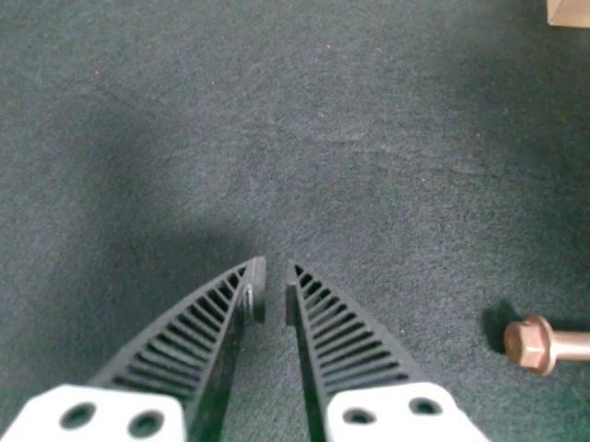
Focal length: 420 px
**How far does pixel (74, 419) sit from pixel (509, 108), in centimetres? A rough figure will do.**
19

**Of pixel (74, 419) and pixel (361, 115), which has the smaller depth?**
pixel (74, 419)

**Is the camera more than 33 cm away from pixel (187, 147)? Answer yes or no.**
No

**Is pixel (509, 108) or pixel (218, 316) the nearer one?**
pixel (218, 316)

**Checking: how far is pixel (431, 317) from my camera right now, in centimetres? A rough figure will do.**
16

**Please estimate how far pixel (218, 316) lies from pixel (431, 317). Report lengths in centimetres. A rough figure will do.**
9

